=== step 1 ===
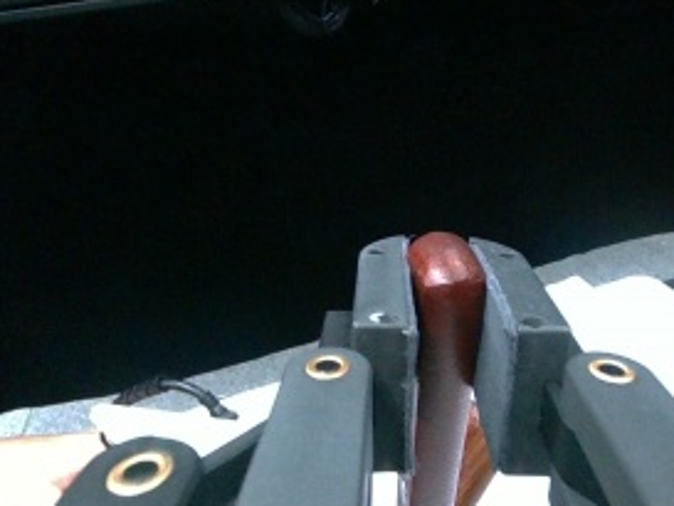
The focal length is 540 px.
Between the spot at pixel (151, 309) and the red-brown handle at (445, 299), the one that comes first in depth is the red-brown handle at (445, 299).
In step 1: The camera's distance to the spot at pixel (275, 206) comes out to 1087 millimetres.
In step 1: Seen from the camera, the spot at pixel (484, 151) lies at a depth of 1144 millimetres.
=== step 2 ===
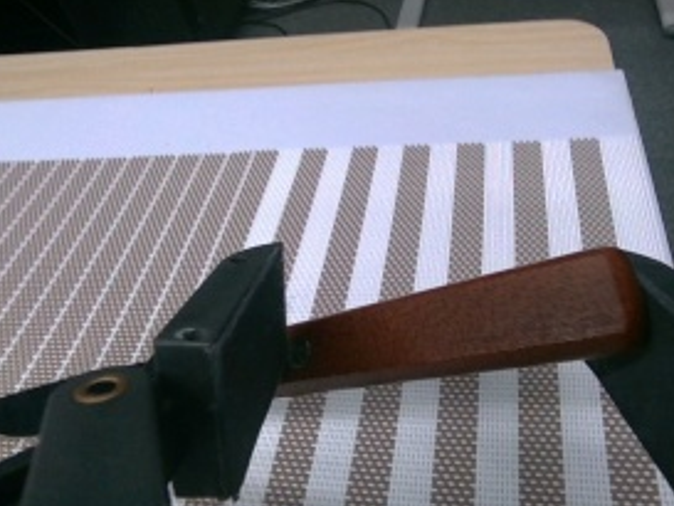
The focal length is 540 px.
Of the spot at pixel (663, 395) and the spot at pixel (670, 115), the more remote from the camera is the spot at pixel (670, 115).
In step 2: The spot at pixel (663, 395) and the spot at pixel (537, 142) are 165 millimetres apart.
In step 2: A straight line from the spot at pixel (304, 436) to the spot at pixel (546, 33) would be 273 millimetres long.
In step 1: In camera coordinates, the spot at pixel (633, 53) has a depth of 1118 millimetres.
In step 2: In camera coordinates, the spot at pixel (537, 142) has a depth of 219 millimetres.
